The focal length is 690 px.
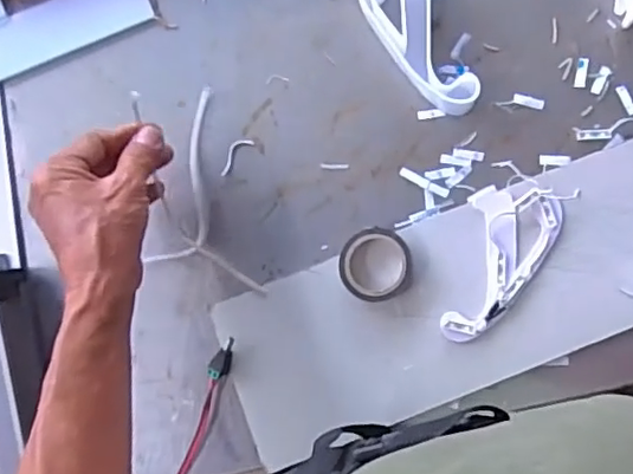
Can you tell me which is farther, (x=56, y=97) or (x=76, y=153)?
(x=56, y=97)

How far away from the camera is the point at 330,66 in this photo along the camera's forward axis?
577 millimetres

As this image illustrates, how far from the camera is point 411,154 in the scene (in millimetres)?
565

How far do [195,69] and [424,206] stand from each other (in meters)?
0.226

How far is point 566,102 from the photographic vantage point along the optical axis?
21.51 inches

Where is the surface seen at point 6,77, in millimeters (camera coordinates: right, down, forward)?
(-261, -138, 616)

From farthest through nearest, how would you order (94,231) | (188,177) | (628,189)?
(188,177) > (628,189) > (94,231)

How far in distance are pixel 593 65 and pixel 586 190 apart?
4.18 inches

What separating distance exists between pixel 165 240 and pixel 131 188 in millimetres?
120

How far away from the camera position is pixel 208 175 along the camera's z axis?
58.6 centimetres

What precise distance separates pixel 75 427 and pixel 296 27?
0.348m

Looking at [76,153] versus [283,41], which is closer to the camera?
[76,153]

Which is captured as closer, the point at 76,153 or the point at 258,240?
the point at 76,153

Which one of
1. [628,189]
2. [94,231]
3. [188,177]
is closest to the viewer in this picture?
[94,231]

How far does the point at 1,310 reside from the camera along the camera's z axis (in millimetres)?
553

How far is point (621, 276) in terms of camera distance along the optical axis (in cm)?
52.9

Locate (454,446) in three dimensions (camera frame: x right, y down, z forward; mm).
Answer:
(71, 104, 349)

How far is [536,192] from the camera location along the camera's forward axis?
0.537m

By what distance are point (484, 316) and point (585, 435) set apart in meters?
0.204

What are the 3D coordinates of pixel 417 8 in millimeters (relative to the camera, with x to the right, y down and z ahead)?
(81, -182, 534)

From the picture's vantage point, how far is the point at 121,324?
45.8cm

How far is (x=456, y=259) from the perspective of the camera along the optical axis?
550mm

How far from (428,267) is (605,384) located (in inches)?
6.59
